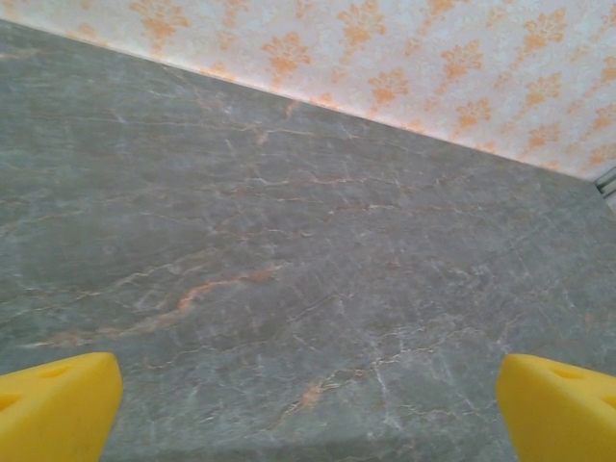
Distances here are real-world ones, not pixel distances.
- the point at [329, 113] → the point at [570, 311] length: 0.37 m.
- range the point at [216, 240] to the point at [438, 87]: 0.37 m.
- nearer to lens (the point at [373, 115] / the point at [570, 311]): The point at [570, 311].
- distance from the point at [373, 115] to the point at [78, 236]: 0.40 m.
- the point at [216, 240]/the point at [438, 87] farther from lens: The point at [438, 87].
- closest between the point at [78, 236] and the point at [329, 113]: The point at [78, 236].
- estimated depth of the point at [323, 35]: 0.43 m.
